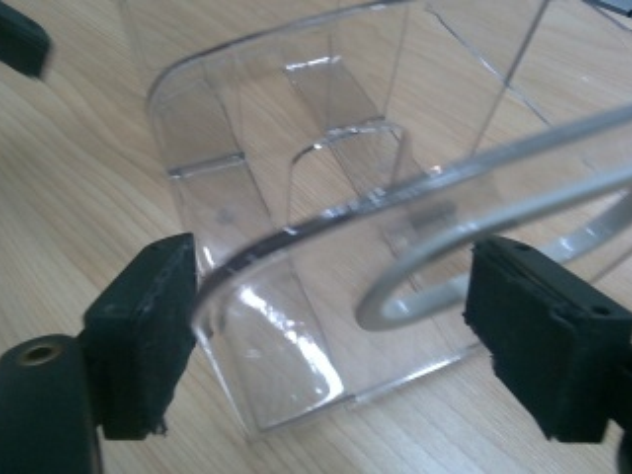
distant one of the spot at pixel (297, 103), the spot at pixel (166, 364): the spot at pixel (297, 103)
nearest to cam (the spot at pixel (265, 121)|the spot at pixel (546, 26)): the spot at pixel (265, 121)
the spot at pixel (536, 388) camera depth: 0.08 m
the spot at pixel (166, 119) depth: 0.29 m
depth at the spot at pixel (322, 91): 0.31 m
